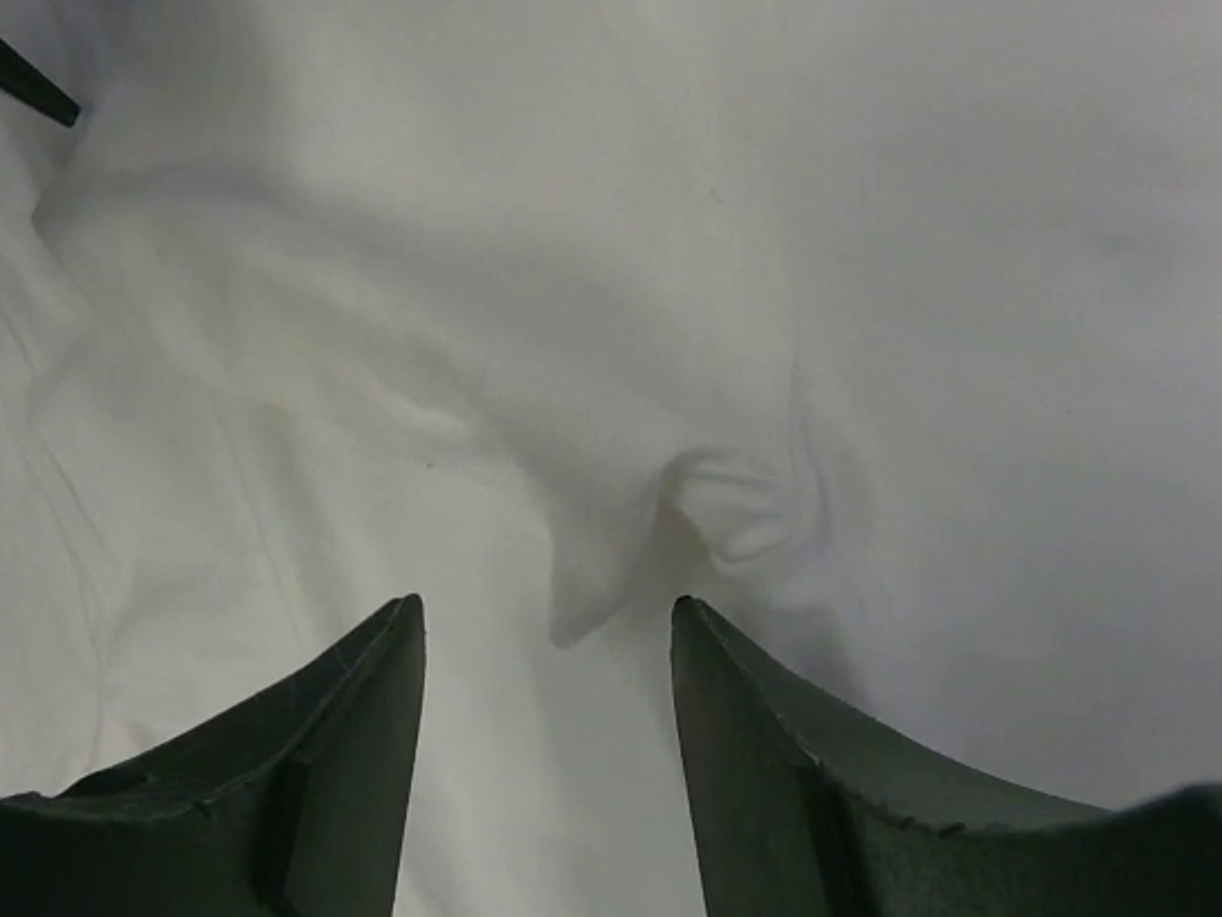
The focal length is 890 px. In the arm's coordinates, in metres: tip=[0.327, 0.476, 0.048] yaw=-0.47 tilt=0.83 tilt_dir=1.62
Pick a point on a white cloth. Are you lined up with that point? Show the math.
White cloth: pixel (549, 297)
Spot straight below the gripper: (620, 579)
Offset right in the image ≈ -0.014 m
Offset up in the image ≈ 0.054 m
Image right, in the arm's axes = (cos(yaw), sin(yaw)) = (cos(-0.47), sin(-0.47)) = (0.892, -0.453)
Image up, in the arm's axes = (-sin(yaw), cos(yaw)) = (0.453, 0.892)
Move = offset right × image right + offset up × image up = -0.014 × (0.892, -0.453) + 0.054 × (0.453, 0.892) = (0.012, 0.055) m
Goal = tip + move = (0.327, 0.476) + (0.012, 0.055) = (0.339, 0.531) m
Distance to move = √(0.012² + 0.055²) = 0.056 m
Lined up (within 0.02 m)? 0.056 ≥ 0.02, so no
